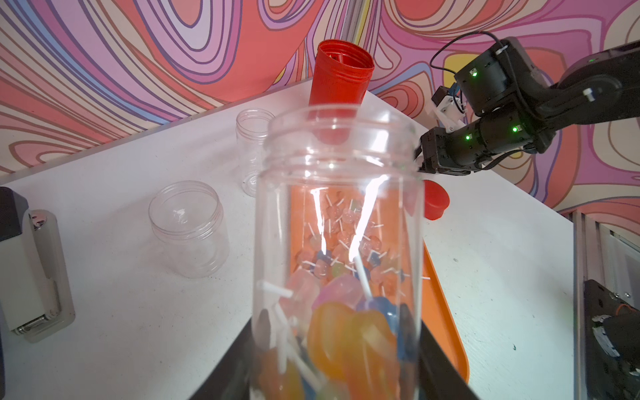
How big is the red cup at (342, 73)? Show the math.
True size ≈ 12.3 cm
Edges: (338, 103), (348, 42)
Size in pixels = √((348 − 338)² + (103 − 42)²) = 62 px
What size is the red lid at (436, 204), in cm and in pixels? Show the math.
True size ≈ 6.7 cm
Edges: (436, 183), (437, 219)
Size in pixels = √((437 − 436)² + (219 − 183)²) = 36 px
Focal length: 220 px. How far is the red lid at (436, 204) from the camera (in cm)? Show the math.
Depth = focal length × true size ÷ size in pixels = 220 × 6.7 ÷ 36 = 40.9 cm
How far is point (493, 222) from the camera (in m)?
0.444
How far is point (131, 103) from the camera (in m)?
0.387
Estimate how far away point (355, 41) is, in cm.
70.3
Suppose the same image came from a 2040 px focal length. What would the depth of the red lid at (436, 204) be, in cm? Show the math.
Depth = focal length × true size ÷ size in pixels = 2040 × 6.7 ÷ 36 = 379.7 cm
